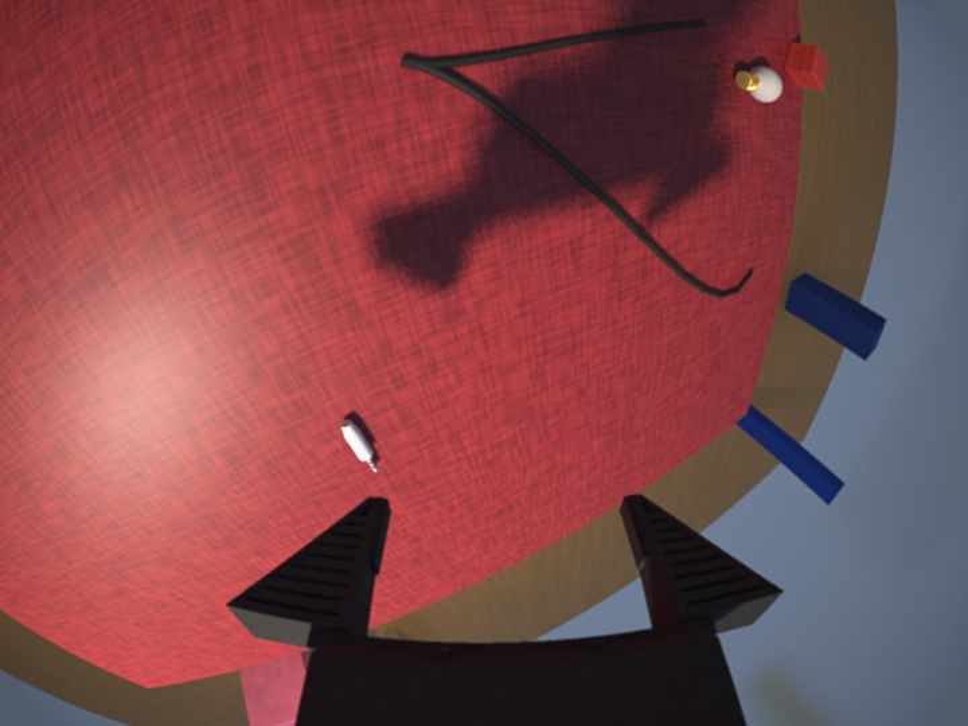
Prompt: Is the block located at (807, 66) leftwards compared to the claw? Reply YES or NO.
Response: NO

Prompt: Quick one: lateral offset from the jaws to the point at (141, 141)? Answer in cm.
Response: left 12.9

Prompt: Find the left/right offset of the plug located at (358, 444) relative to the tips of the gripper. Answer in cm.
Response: left 7.0

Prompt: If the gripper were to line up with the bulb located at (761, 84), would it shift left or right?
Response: right

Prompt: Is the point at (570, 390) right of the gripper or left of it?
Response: right

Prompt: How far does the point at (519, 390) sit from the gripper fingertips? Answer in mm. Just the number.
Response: 112

